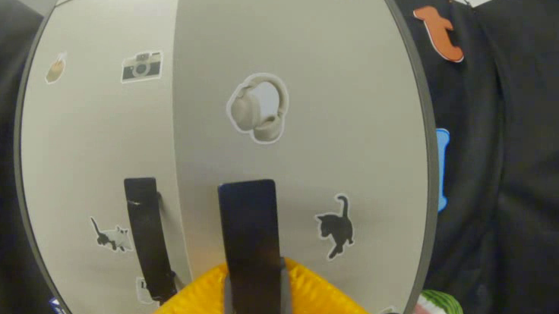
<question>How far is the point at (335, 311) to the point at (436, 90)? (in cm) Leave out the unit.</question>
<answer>67.7</answer>
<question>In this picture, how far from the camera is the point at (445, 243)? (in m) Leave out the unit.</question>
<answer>0.568</answer>
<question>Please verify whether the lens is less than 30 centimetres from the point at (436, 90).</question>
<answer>No.</answer>
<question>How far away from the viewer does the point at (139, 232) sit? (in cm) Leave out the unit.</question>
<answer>14.7</answer>
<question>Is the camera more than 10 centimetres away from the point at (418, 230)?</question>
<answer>Yes.</answer>
